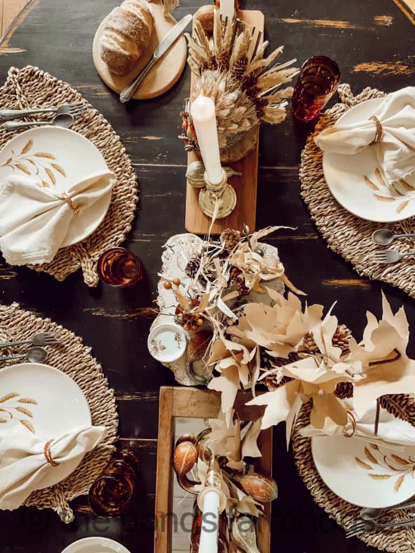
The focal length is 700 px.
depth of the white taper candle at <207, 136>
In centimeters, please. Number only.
110.2

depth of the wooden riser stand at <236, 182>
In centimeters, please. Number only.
136.2

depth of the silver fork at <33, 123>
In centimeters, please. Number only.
144.7

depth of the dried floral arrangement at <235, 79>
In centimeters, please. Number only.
120.8

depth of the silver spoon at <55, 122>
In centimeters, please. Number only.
145.4

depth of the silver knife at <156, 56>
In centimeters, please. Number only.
142.8

